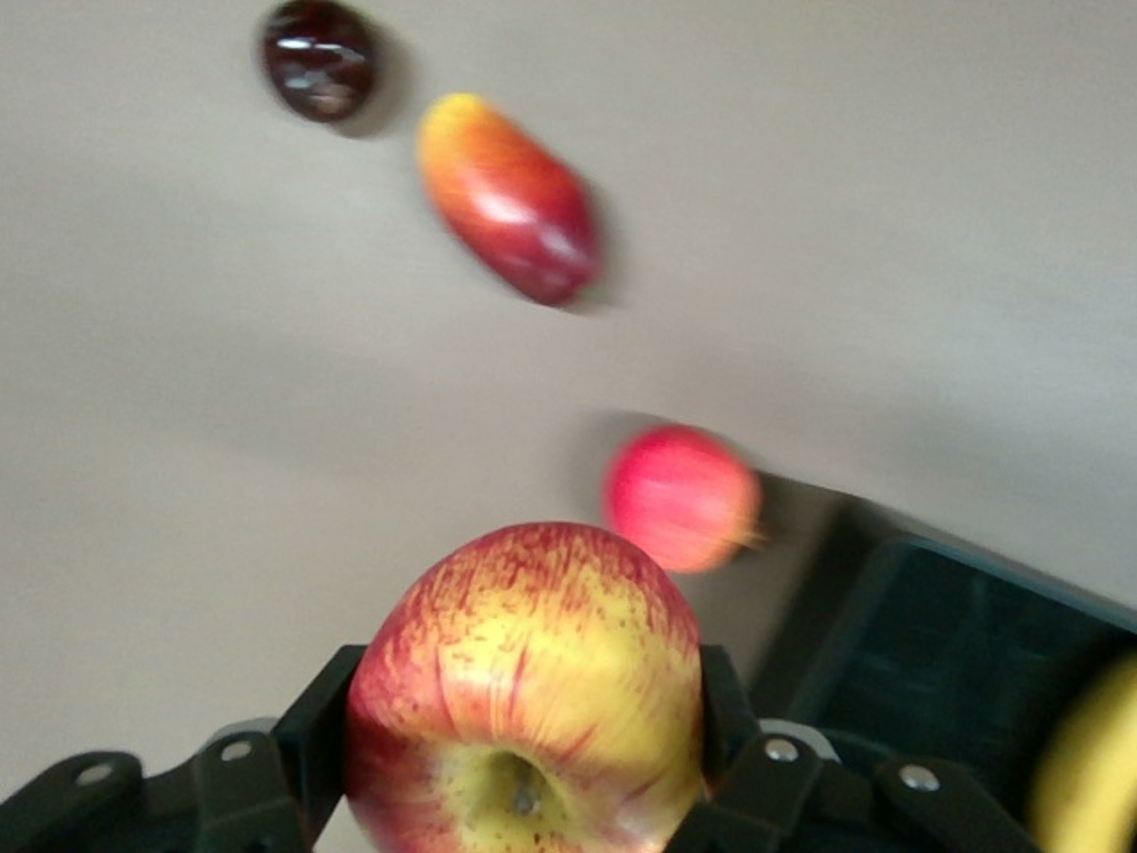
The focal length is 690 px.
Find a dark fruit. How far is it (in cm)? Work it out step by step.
Location: (322, 59)
Edge pixels: (263, 62), (379, 62)
Apparent span = 379 - 263 = 116 px
Real span ≈ 5.8 cm
Depth = focal length × real span / apparent span = 690 × 5.8 / 116 = 34.5 cm
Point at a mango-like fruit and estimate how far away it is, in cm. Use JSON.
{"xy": [508, 196], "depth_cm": 33.8}
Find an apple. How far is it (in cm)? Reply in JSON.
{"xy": [526, 685], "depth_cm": 11.9}
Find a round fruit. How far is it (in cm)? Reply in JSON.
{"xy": [677, 498], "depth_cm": 34.4}
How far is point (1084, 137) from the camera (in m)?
0.353
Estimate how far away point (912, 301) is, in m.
0.378
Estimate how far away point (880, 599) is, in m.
0.412
